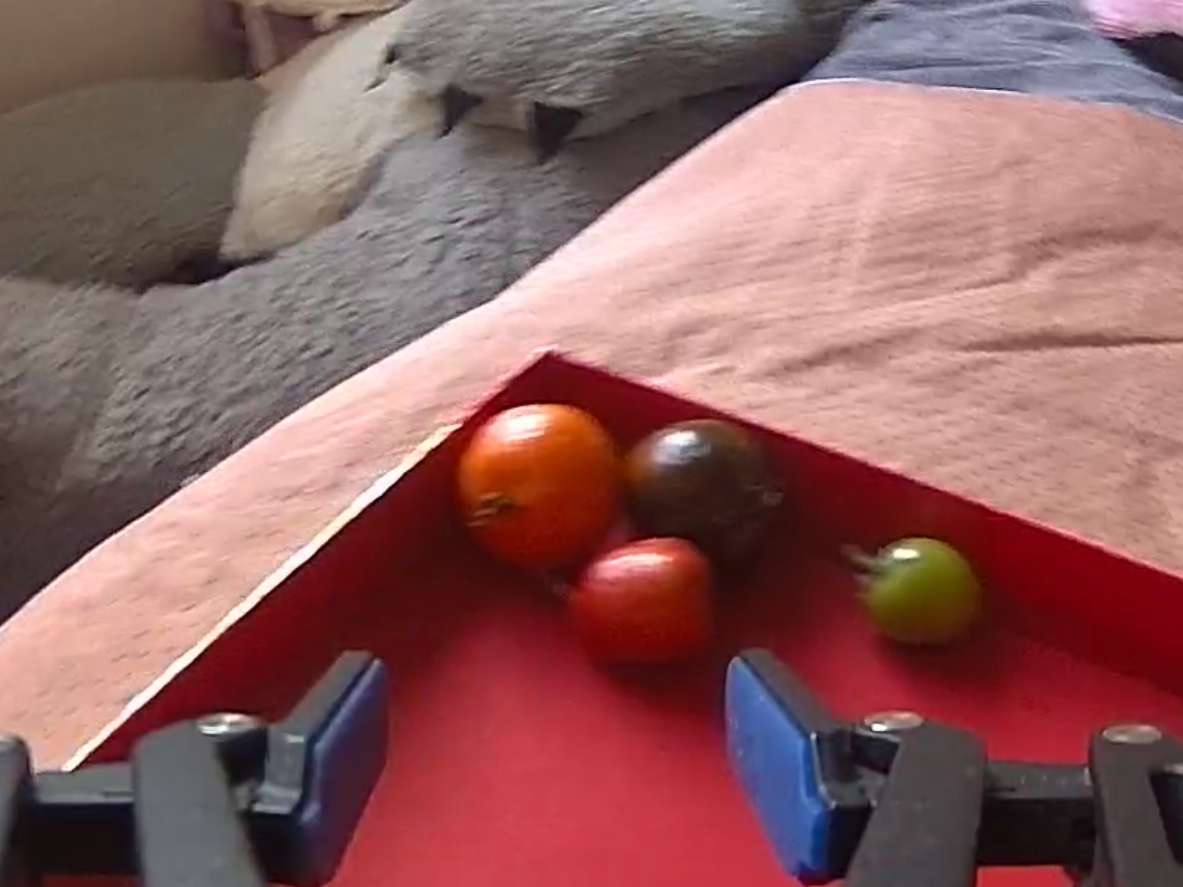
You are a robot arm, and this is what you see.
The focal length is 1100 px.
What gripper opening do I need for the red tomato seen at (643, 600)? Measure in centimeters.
Probably around 3.4 cm.
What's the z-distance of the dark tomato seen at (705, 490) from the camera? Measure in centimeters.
I'd estimate 26.0 cm.
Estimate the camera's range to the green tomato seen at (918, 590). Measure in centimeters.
It's about 25.0 cm away.
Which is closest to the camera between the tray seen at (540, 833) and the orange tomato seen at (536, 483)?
It's the tray.
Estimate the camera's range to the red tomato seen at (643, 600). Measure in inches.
The camera is 9.6 in from the red tomato seen at (643, 600).
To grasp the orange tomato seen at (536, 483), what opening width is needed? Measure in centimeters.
That'd be about 4.1 cm.
